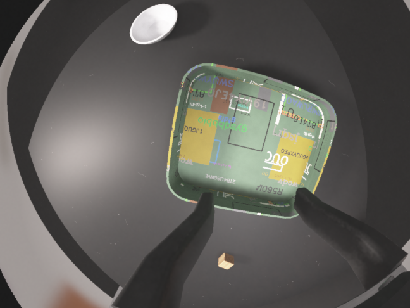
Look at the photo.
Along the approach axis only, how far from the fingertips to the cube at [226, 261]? It's 12.6 cm.
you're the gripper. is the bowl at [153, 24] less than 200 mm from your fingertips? no
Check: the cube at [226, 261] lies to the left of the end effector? yes
